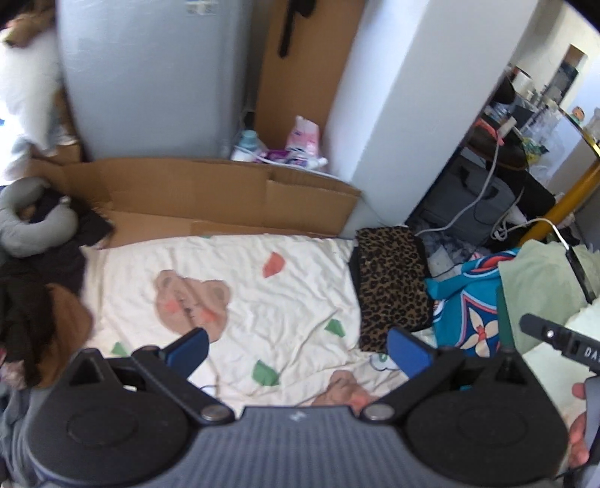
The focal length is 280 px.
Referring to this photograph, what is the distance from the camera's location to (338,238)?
0.900 m

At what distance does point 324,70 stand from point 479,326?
87.9 centimetres

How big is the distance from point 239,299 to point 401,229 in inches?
22.03

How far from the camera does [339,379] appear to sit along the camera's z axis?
65.0cm

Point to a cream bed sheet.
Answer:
[263,296]

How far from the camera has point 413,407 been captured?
62 mm

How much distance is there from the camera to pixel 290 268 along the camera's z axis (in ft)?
2.621

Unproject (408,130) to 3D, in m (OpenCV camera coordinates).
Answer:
(0.270, -0.334, 0.579)

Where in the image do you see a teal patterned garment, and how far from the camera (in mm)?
[465, 301], 638 mm

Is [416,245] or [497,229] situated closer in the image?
[416,245]

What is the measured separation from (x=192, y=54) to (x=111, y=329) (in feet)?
2.295

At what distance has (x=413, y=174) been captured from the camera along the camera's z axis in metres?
0.707

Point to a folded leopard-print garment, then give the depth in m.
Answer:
(389, 285), 0.758 m

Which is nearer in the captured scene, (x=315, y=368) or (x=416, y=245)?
(x=315, y=368)

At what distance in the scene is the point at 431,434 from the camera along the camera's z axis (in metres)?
0.048

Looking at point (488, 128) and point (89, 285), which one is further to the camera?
point (488, 128)

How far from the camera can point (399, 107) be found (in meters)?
0.525

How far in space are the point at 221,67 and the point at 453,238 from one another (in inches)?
42.04

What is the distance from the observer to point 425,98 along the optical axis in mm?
498

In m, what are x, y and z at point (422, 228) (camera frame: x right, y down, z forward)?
(0.508, -0.161, 1.047)

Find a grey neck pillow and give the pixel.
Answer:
[34, 225]
